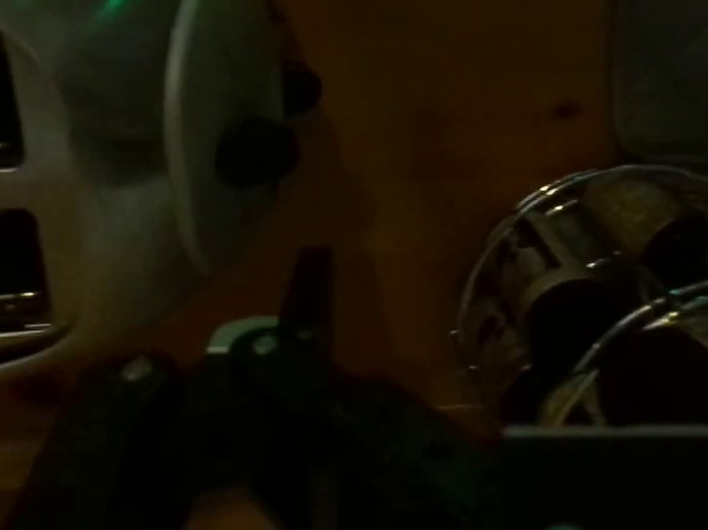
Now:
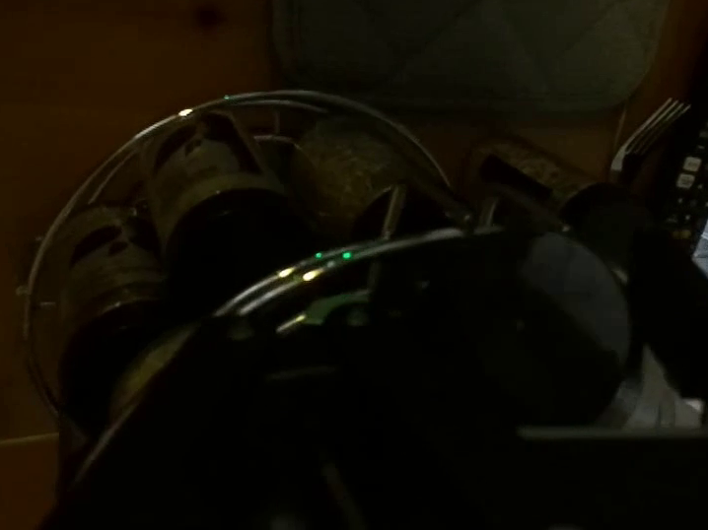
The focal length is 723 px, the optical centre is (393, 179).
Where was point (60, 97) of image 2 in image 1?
[470, 173]
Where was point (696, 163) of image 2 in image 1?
out of view
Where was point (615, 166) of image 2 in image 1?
out of view
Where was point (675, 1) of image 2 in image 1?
out of view
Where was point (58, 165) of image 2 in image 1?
[466, 218]
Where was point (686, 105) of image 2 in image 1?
out of view
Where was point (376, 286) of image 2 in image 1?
on the gripper
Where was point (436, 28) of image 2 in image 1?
out of view
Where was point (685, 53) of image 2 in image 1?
out of view
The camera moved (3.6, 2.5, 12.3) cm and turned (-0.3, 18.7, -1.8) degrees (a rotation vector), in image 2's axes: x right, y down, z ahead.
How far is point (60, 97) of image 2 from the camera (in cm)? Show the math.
In image 1: (470, 173)
Lens distortion: small
Corrected for the turn = (470, 173) rotated by (0.3, -18.7, 1.8) degrees = (231, 168)
Shift in x = 231 − 60 = 171 px
Pixels from centre = 231 − 393 = -162 px
Depth = (focal length × move right − pixels from centre × move ahead) / shift = (723 × 3.6 − (-162) × 12.3) / 171 = (2602.8 − (-1992.6)) / 171 = 4595.4 / 171 = 26.9 cm
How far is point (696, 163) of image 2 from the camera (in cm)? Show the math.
In image 1: out of view, so can't triangulate
Depth by eye ≈ 40.1 cm
